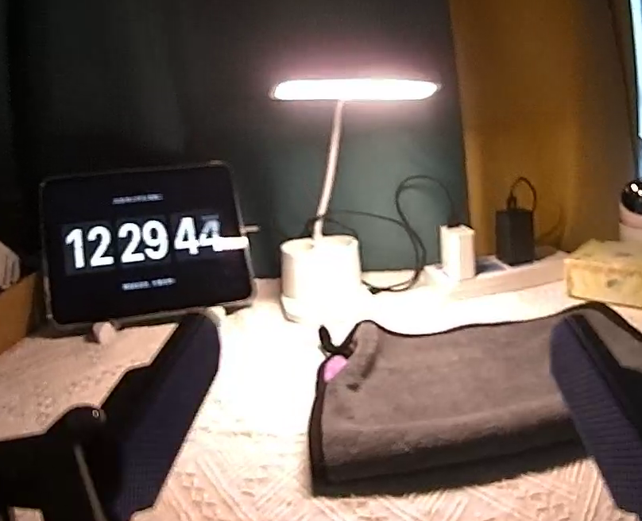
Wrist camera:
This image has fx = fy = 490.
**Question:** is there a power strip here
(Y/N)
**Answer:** Y.

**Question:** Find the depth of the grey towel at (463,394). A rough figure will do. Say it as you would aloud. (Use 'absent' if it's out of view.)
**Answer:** Thirty-five centimetres.

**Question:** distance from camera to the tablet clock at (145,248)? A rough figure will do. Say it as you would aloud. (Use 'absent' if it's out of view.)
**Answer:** Fifty-four centimetres.

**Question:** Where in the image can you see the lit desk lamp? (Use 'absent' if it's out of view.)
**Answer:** (320,272)

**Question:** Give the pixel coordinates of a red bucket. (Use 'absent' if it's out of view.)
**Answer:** absent

